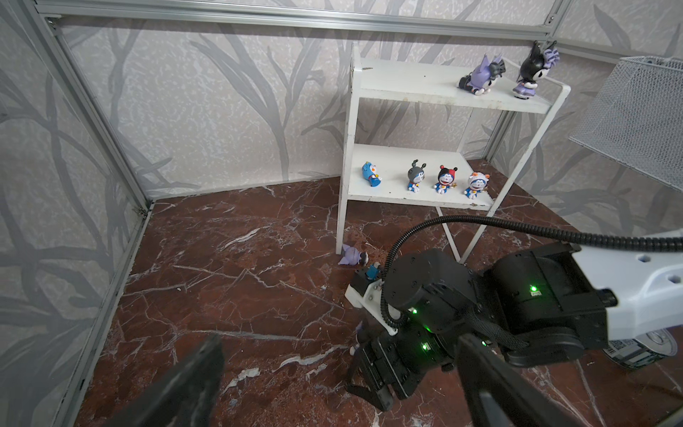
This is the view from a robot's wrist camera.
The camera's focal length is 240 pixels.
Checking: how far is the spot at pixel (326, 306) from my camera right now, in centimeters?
46.3 cm
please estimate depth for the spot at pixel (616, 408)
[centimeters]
37.3 cm
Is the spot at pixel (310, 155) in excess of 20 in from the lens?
Yes
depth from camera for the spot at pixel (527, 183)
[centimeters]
86.4 cm
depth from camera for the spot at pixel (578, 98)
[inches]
27.2 in
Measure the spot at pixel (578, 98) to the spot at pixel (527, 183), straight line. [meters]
0.274 m
